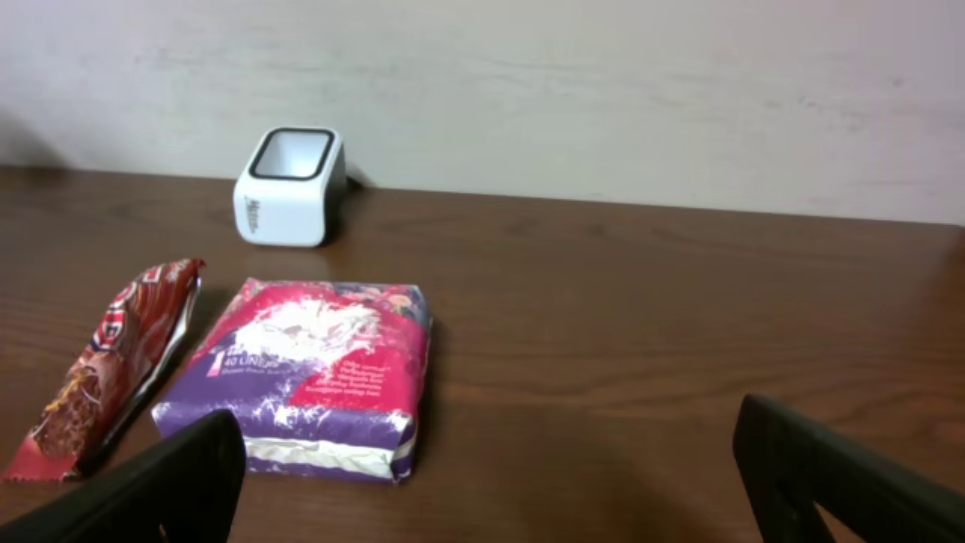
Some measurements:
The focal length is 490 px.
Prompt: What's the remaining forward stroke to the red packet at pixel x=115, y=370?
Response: around 15.7 cm

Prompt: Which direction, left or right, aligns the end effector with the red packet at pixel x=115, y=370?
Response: left

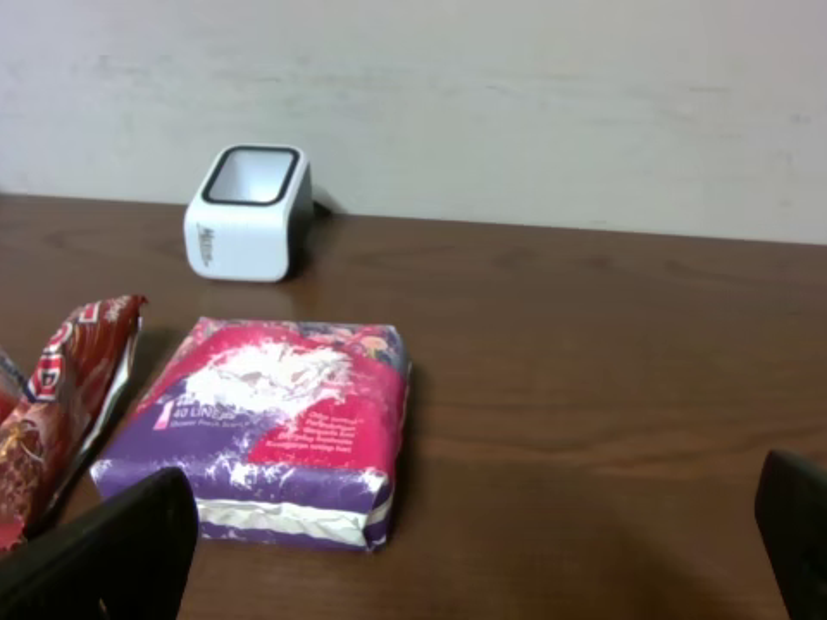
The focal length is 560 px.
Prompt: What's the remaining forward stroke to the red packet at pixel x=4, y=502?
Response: around 12.1 cm

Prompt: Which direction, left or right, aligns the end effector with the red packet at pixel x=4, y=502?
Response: left

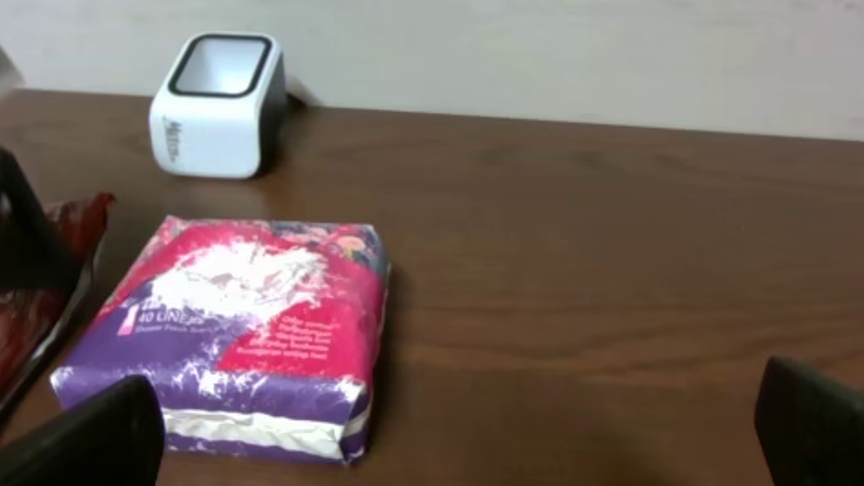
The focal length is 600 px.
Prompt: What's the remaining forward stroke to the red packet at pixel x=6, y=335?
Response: around 15.5 cm

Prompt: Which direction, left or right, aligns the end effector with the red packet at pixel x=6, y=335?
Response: left

